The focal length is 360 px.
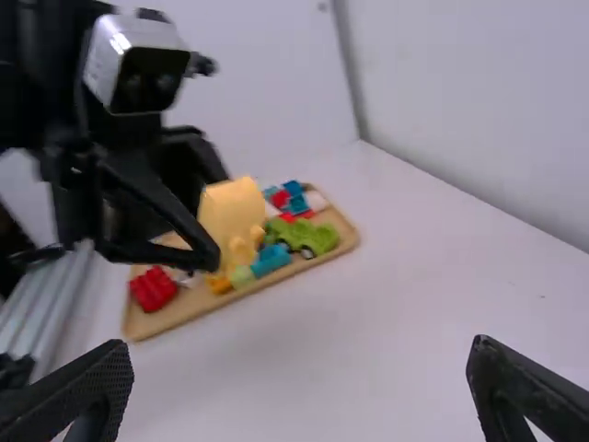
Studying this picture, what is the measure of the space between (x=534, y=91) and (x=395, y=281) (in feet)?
0.938

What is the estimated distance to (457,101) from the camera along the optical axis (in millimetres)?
563

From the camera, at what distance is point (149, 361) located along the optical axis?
0.467 meters

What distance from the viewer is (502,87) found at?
0.473 meters

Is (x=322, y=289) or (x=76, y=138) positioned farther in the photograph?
(x=322, y=289)

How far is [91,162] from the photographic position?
198 mm

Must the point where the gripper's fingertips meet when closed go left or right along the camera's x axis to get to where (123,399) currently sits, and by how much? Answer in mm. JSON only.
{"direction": "left", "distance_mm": 45}

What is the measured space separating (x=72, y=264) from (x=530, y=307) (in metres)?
0.746

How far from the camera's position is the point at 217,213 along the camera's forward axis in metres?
0.182

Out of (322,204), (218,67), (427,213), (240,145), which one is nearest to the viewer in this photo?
(427,213)

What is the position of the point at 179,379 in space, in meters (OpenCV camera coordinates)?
(-0.138, 0.184, 0.429)

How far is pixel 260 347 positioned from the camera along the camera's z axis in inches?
17.16

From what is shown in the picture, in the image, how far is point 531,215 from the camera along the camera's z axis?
0.506m

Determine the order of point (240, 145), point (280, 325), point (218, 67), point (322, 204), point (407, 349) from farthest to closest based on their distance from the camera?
point (240, 145)
point (218, 67)
point (322, 204)
point (280, 325)
point (407, 349)

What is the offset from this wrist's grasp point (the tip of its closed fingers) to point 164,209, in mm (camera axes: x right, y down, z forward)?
(-69, -43, 92)

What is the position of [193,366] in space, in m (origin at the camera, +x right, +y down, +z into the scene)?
(-0.125, 0.173, 0.439)

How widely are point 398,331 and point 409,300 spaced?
48mm

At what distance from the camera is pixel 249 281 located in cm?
53.4

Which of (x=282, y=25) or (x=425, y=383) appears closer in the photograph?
(x=425, y=383)

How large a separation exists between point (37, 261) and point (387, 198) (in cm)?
70.2

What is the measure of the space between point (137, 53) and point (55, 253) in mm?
711

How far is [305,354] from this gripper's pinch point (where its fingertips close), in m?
0.335

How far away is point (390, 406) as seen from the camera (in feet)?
1.090

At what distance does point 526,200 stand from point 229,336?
1.480 feet

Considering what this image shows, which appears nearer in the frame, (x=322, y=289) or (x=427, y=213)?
(x=322, y=289)

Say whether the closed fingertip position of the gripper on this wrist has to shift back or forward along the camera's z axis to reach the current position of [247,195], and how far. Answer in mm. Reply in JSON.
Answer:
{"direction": "forward", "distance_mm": 97}

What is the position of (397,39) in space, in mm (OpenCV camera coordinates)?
(184, -338, 651)
